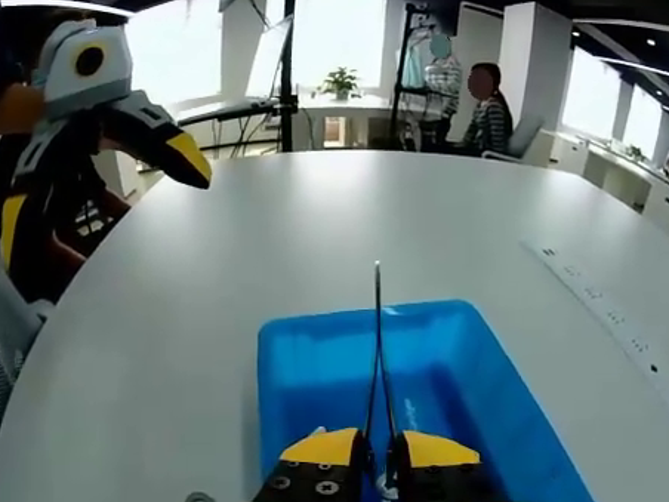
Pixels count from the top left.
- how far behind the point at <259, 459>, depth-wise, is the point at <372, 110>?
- Roughly 1.92 meters.
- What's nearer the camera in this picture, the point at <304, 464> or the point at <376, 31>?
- The point at <304, 464>.
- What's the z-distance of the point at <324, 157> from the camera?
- Roughly 0.66 meters.
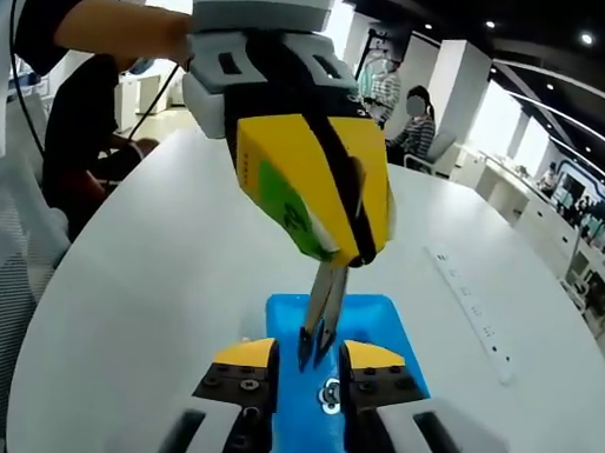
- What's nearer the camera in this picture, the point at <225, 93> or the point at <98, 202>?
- The point at <225, 93>.
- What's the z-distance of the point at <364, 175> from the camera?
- Roughly 0.07 meters.
